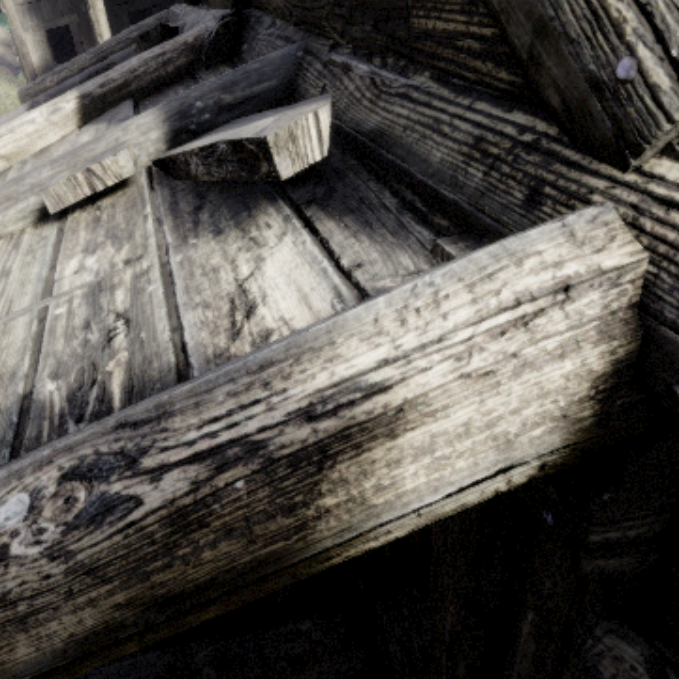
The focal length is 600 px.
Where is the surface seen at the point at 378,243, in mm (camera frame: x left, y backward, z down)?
(-85, -1517, -226)

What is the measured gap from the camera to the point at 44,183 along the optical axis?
269 cm

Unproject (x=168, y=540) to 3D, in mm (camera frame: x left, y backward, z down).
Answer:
(269, -891, 317)

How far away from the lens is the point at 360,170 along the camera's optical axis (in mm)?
1921

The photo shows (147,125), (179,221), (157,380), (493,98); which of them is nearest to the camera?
(157,380)

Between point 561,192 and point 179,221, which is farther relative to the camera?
point 179,221

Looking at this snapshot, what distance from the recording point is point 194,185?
2320 millimetres

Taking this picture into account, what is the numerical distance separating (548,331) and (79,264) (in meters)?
1.65

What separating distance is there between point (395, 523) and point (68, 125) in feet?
13.7

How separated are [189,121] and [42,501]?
2.27m

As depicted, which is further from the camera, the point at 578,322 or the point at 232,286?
the point at 232,286

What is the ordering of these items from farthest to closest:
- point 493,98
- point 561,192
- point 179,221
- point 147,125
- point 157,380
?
point 147,125, point 179,221, point 493,98, point 157,380, point 561,192

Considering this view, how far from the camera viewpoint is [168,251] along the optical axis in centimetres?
189

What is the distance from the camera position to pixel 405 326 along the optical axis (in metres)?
0.99

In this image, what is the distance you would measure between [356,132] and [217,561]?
153 centimetres

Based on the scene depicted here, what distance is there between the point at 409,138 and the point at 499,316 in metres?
0.91

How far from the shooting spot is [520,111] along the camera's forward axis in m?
1.39

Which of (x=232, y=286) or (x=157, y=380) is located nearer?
(x=157, y=380)

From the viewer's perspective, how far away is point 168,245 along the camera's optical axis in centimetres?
192

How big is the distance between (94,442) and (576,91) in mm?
1028

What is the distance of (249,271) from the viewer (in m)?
1.60

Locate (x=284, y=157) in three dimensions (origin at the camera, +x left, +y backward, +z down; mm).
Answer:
(146, -1540, -448)

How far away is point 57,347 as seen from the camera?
1.59 m
